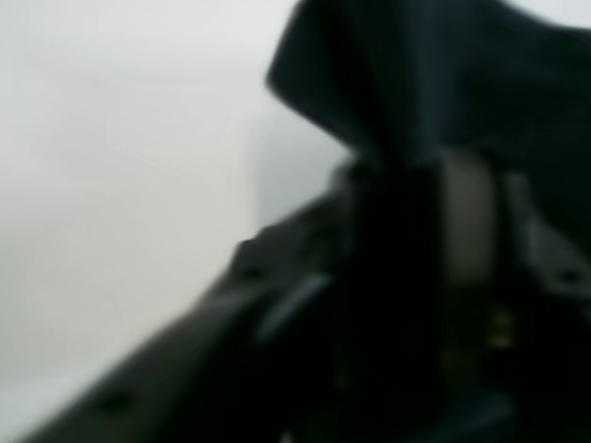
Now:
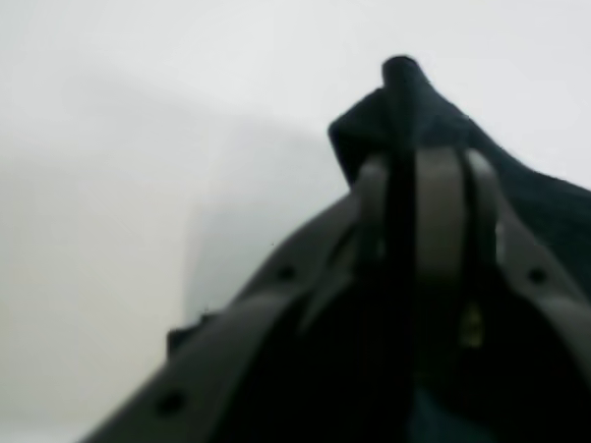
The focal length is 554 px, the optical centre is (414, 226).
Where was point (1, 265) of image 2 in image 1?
[133, 221]
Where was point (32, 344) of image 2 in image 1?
[168, 285]
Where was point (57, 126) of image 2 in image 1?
[158, 94]
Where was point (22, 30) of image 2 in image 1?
[116, 14]
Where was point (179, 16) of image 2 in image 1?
out of view
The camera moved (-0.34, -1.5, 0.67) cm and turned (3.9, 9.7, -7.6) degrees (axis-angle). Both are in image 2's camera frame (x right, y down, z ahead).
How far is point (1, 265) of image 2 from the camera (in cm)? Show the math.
Match in image 1: (133, 221)
Lens distortion: small
Without the rotation = (133, 221) rotated by (-3.9, -9.7, 7.6) degrees = (4, 212)
Parallax in y = 212 − 265 = -53 px
Pixels from centre = 212 − 226 = -14 px
Depth = (focal length × move down − pixels from centre × move ahead) ÷ parallax = (554 × (-1.5) − (-14) × 0.67) ÷ (-53) = (-831 − (-9.38)) ÷ (-53) = -821.62 ÷ (-53) = 15.5 cm
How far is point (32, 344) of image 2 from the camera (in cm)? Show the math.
Match in image 1: (168, 285)
Lens distortion: small
Without the rotation = (168, 285) rotated by (-3.9, -9.7, 7.6) degrees = (34, 288)
Parallax in y = 288 − 344 = -56 px
Pixels from centre = 288 − 226 = 62 px
Depth = (focal length × move down − pixels from centre × move ahead) ÷ parallax = (554 × (-1.5) − 62 × 0.67) ÷ (-56) = (-831 − 41.54) ÷ (-56) = -872.54 ÷ (-56) = 15.6 cm
